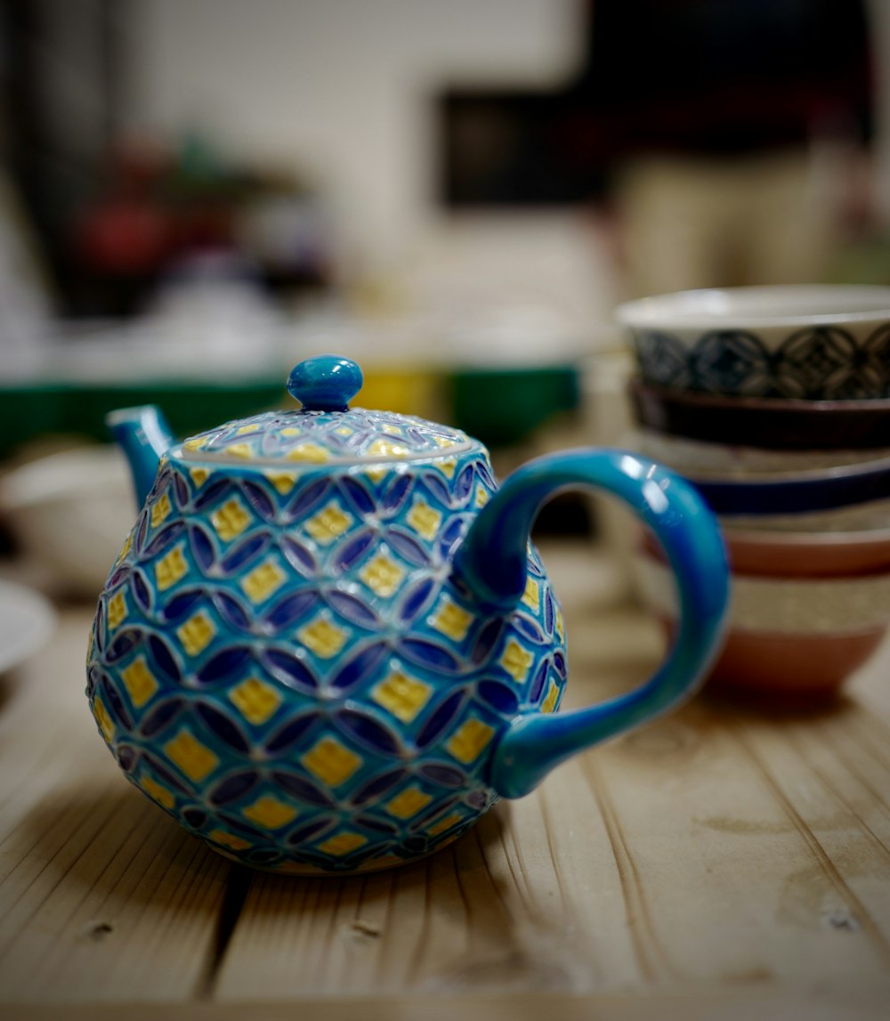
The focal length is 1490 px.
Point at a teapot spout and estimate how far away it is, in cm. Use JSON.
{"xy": [141, 443], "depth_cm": 45.5}
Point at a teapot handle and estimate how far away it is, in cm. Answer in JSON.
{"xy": [688, 568], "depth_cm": 35.6}
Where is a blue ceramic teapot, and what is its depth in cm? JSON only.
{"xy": [357, 627], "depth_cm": 37.4}
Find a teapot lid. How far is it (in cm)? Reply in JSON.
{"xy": [325, 425], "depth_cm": 39.9}
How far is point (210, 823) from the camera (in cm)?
38.7
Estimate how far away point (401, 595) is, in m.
0.378
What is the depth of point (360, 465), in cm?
38.6
